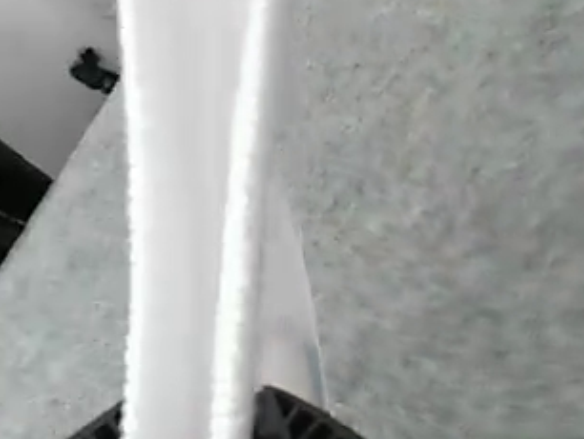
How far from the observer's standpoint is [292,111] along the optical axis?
1.608 ft

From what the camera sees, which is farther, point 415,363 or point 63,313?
point 63,313

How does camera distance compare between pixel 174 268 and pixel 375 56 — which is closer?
pixel 174 268

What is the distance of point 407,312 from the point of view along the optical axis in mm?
359

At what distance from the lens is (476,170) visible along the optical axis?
382 millimetres

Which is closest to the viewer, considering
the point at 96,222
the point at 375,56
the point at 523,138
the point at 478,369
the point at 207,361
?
the point at 207,361

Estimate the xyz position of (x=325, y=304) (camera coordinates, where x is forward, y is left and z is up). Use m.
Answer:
(0.389, -0.015, -0.038)

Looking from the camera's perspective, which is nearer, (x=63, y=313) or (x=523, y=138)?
(x=523, y=138)

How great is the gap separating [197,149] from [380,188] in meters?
0.304

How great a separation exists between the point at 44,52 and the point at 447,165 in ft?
5.291

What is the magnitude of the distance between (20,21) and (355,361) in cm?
162.4

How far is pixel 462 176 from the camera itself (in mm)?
384

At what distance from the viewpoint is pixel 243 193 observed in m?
0.111

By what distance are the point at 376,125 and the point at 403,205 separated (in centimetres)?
5.9

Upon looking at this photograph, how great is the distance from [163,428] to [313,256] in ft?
1.024

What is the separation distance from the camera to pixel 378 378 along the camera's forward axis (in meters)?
0.348

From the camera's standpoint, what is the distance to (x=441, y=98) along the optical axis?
16.58 inches

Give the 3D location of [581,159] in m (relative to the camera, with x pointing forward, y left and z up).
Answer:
(0.353, -0.114, 0.023)

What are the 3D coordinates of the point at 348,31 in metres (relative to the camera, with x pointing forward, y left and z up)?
(0.501, -0.032, 0.106)

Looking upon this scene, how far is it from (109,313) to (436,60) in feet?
0.730

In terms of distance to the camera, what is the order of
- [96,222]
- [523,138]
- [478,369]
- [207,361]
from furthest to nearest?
[96,222] > [523,138] > [478,369] > [207,361]

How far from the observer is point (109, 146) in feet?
1.954

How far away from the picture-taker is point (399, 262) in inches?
14.85
